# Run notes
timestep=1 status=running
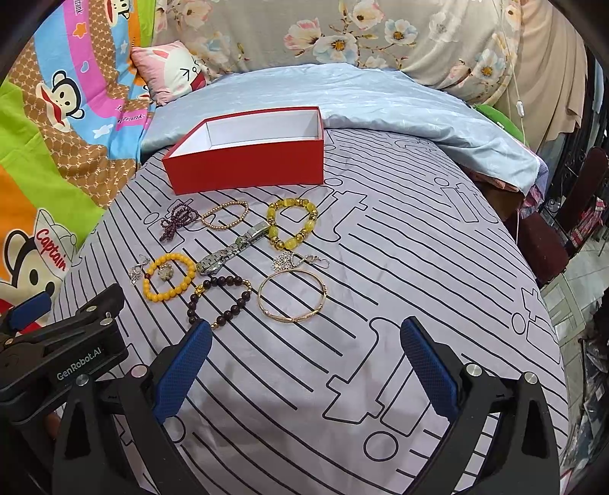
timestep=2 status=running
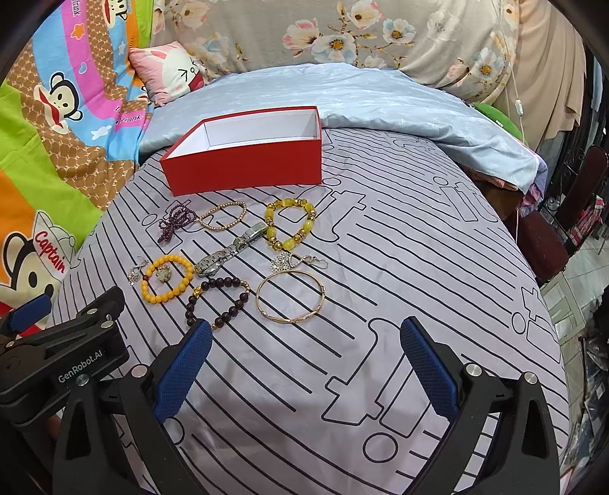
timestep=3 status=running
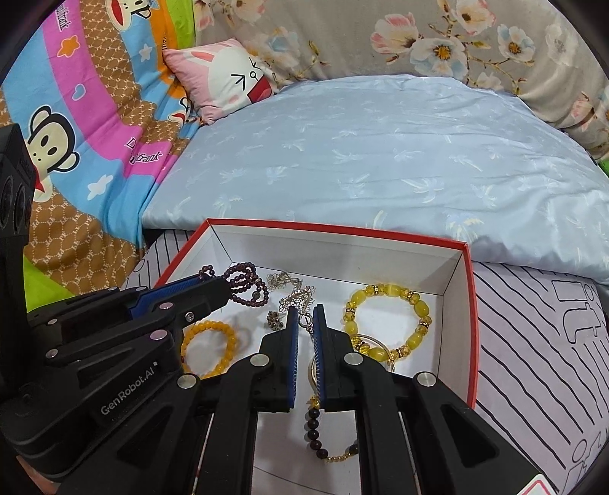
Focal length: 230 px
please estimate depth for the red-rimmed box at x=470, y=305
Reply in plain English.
The distance between the lens and the red-rimmed box at x=470, y=305 is 4.4 inches.
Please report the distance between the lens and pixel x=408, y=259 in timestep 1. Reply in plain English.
Pixel x=408, y=259 in timestep 1 appears at a camera distance of 9.0 inches.
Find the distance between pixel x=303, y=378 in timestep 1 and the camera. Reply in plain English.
As far as I can tell, pixel x=303, y=378 in timestep 1 is 6.3 inches from the camera.
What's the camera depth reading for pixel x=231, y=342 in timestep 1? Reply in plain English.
Pixel x=231, y=342 in timestep 1 lies at roughly 7.1 inches from the camera.
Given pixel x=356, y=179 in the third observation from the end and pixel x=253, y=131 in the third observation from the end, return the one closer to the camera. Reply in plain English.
Comparing pixel x=356, y=179 in the third observation from the end with pixel x=253, y=131 in the third observation from the end, the nearer to the camera is pixel x=356, y=179 in the third observation from the end.
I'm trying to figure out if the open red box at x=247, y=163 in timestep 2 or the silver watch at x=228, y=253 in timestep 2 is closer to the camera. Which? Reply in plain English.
Out of the open red box at x=247, y=163 in timestep 2 and the silver watch at x=228, y=253 in timestep 2, closest to the camera is the silver watch.
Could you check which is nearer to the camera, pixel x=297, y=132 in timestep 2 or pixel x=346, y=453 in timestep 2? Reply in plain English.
Weighing pixel x=297, y=132 in timestep 2 against pixel x=346, y=453 in timestep 2 for camera distance, the nearer is pixel x=346, y=453 in timestep 2.
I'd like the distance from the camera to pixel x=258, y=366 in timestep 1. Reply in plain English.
The camera is separated from pixel x=258, y=366 in timestep 1 by 6.6 inches.
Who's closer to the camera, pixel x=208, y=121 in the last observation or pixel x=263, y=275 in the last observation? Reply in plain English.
Measured from the camera, the closer of pixel x=208, y=121 in the last observation and pixel x=263, y=275 in the last observation is pixel x=263, y=275 in the last observation.
